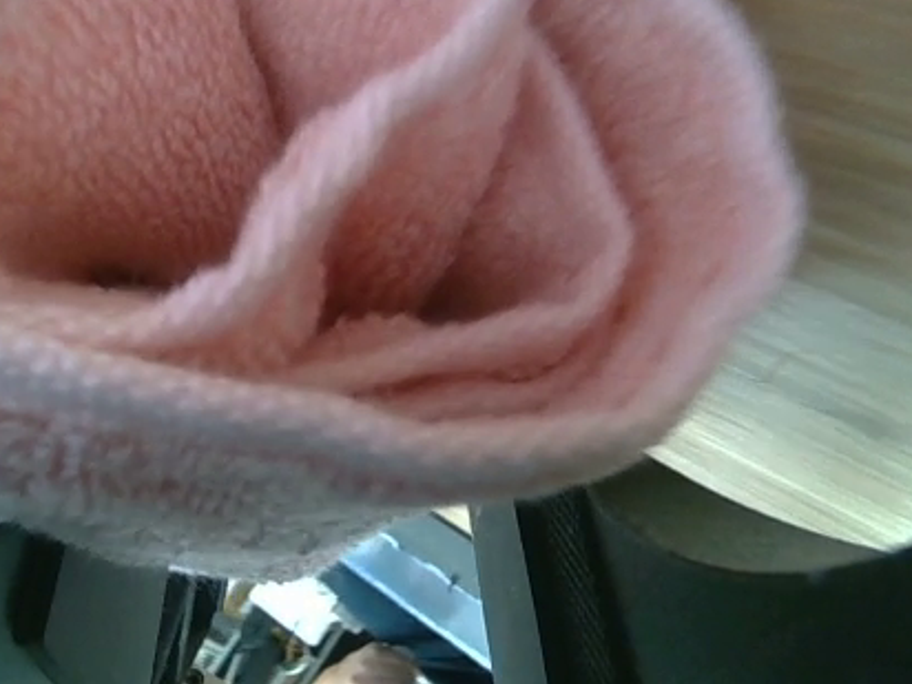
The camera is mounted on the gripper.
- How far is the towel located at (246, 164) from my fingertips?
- 78 millimeters
